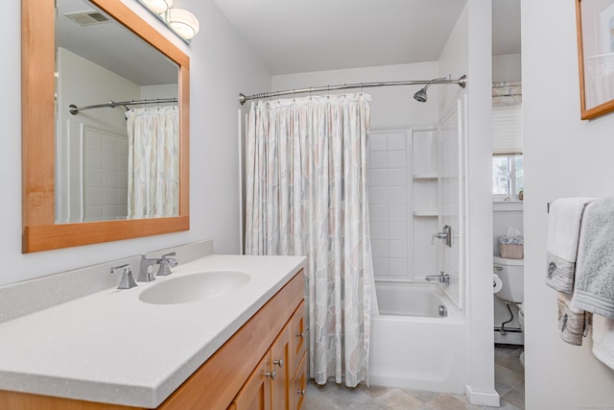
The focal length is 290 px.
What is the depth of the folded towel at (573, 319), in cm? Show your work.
Edge pixels: (569, 295), (569, 344)
True span ≈ 12.3 cm
Span in pixels = 344 - 295 = 49 px
Depth = focal length * true span / span in pixels = 290 * 12.3 / 49 = 72.8 cm
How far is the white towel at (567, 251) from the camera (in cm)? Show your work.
Edge pixels: (579, 197), (554, 290)
True span ≈ 26.1 cm
Span in pixels = sqrt((579 - 554)^2 + (290 - 197)^2) = 96 px
Depth = focal length * true span / span in pixels = 290 * 26.1 / 96 = 78.8 cm
